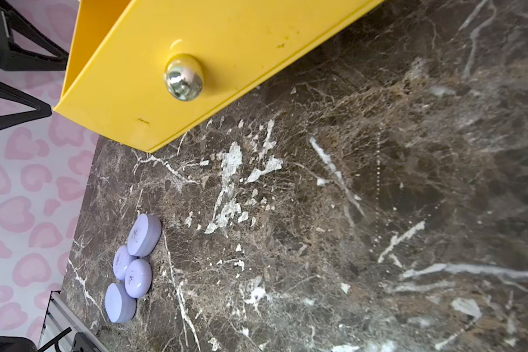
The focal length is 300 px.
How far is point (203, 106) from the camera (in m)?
0.197
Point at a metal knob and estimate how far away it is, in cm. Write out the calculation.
Location: (183, 75)
Edges: (164, 77), (202, 77)
Apparent span = 202 - 164 = 38 px
True span ≈ 2.0 cm
Distance from the camera = focal length × true span / apparent span = 300 × 2.0 / 38 = 15.8 cm
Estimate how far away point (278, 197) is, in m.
0.286
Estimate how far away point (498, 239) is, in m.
0.170
